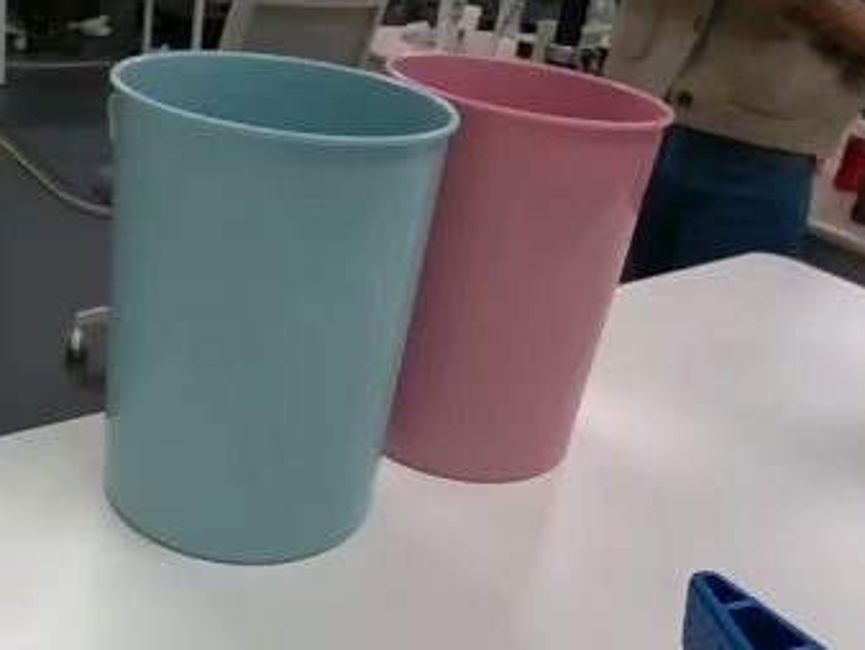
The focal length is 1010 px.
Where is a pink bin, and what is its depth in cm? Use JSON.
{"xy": [536, 211], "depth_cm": 47.7}
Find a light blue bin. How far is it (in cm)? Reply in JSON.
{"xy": [267, 262], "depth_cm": 38.3}
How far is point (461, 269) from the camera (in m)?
0.498
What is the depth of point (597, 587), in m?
0.483
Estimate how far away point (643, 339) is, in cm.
78.7
